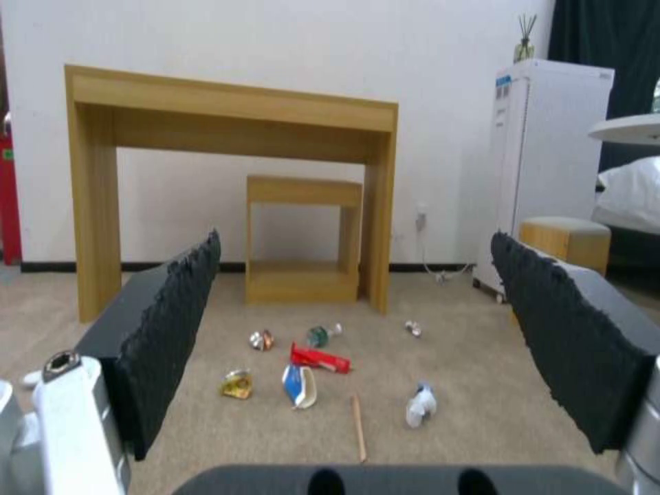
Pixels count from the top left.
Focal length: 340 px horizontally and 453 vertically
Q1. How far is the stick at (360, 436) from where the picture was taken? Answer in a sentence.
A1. The camera is separated from the stick at (360, 436) by 0.85 m.

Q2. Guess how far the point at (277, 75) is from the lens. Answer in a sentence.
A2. Measured from the camera, the point at (277, 75) is 1.96 m away.

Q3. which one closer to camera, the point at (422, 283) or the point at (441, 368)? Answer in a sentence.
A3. Of the point at (441, 368) and the point at (422, 283), the one nearer the lens is the point at (441, 368).

